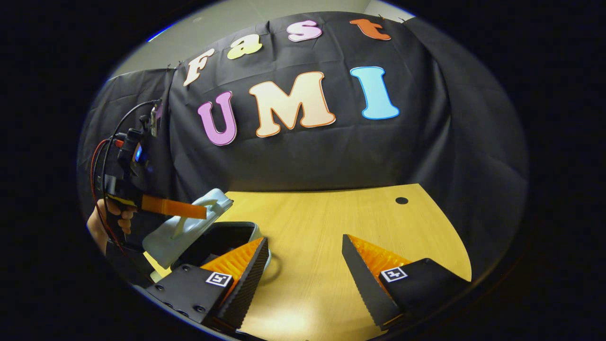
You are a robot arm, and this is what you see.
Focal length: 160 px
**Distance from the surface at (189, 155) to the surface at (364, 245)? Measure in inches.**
41.9 in

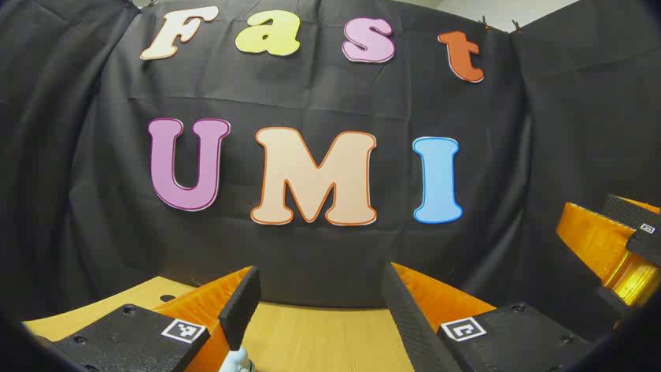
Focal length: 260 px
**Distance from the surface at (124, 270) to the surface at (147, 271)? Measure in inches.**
5.0 in

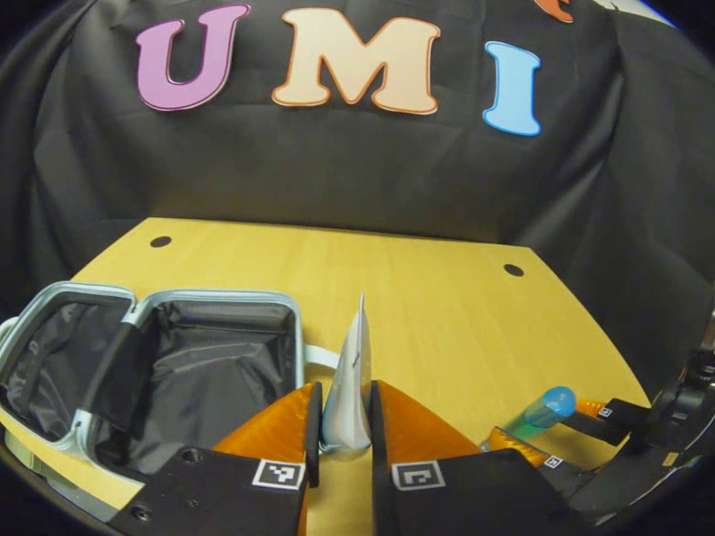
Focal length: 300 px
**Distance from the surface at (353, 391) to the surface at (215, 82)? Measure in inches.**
25.7 in

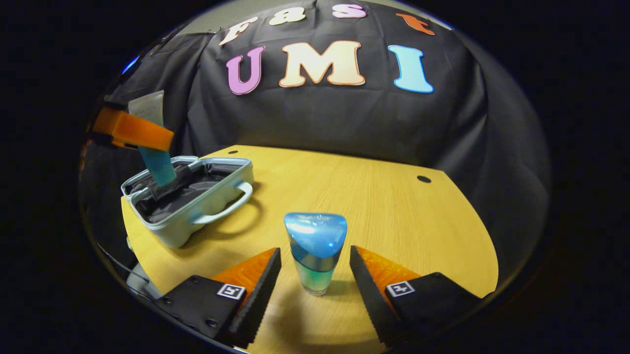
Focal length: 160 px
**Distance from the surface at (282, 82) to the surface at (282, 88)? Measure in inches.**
1.3 in

